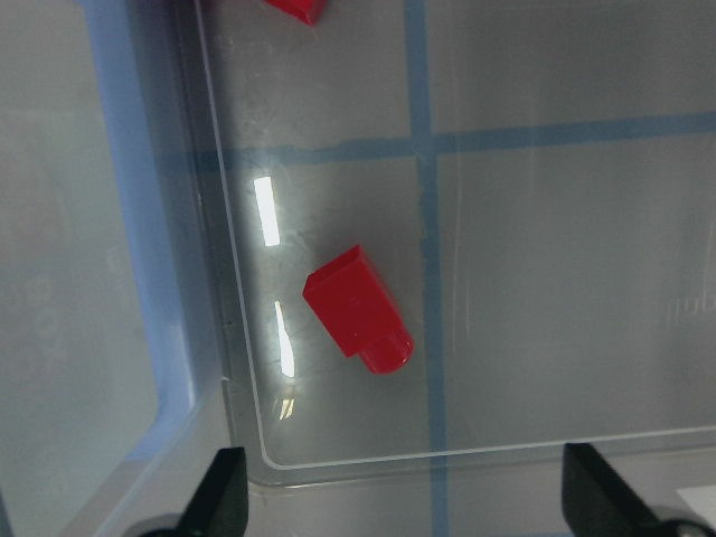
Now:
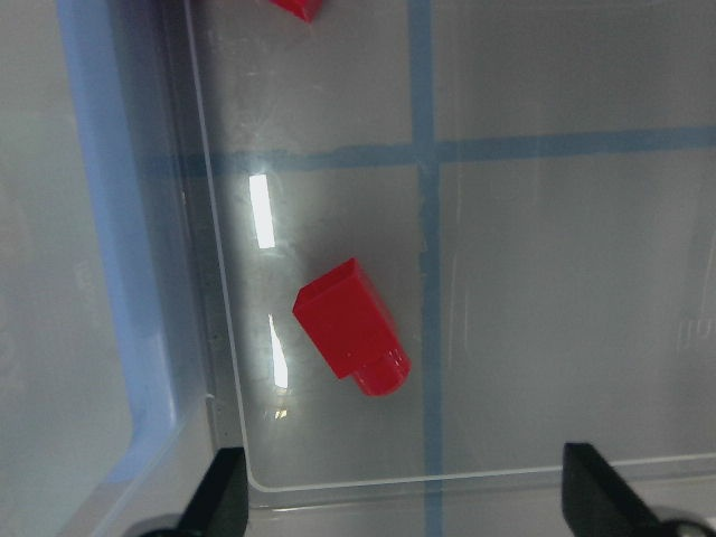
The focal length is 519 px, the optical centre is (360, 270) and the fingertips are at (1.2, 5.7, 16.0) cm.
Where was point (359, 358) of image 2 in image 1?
[365, 338]
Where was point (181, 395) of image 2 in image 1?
[199, 376]
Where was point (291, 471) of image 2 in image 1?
[302, 449]
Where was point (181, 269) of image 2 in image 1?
[197, 258]
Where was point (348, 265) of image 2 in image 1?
[353, 251]
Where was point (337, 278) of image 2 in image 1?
[343, 262]
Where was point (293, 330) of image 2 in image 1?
[303, 314]
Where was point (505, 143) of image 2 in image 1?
[500, 134]
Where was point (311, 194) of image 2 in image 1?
[317, 185]
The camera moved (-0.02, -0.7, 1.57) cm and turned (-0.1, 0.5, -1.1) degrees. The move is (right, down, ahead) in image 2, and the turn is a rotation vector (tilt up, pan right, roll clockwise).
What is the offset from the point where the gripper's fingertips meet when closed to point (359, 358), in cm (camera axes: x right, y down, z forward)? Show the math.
Match in image 1: (365, 338)
Lens distortion: small
With the camera's turn undone = (365, 338) rotated by (0.1, -0.5, 1.1) degrees = (359, 337)
Parallax in y = 337 − 358 = -21 px
Pixels from centre = 337 − 270 = 67 px
Depth = (focal length × move down − pixels from centre × move ahead) / parallax = (519 × (-0.7) − 67 × 1.57) / (-21) = (-363.3 − 105.19) / (-21) = -468.49 / (-21) = 22.3 cm
Right of the camera = (x − centre x) × depth / focal length = (359 − 360) × 22.3 / 519 = 0.0 cm
Down from the camera = (y − centre y) × depth / focal length = (358 − 270) × 22.3 / 519 = 3.8 cm
Offset = (right, down, depth) − fingertips = (0.0, 3.8, 22.3) − (1.2, 5.7, 16.0) = (-1.2, -1.9, 6.3) cm
Between the fingers? no
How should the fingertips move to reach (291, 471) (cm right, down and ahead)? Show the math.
Match in image 1: (302, 449)
Lens distortion: small
With the camera's turn undone = (302, 449) rotated by (0.1, -0.5, 1.1) degrees = (294, 447)
Parallax in y = 447 − 471 = -24 px
Pixels from centre = 447 − 270 = 177 px
Depth = (focal length × move down − pixels from centre × move ahead) / parallax = (519 × (-0.7) − 177 × 1.57) / (-24) = (-363.3 − 277.89) / (-24) = -641.19 / (-24) = 26.7 cm
Right of the camera = (x − centre x) × depth / focal length = (291 − 360) × 26.7 / 519 = -3.5 cm
Down from the camera = (y − centre y) × depth / focal length = (471 − 270) × 26.7 / 519 = 10.3 cm
Offset = (right, down, depth) − fingertips = (-3.5, 10.3, 26.7) − (1.2, 5.7, 16.0) = (-4.7, 4.6, 10.7) cm
Between the fingers? no
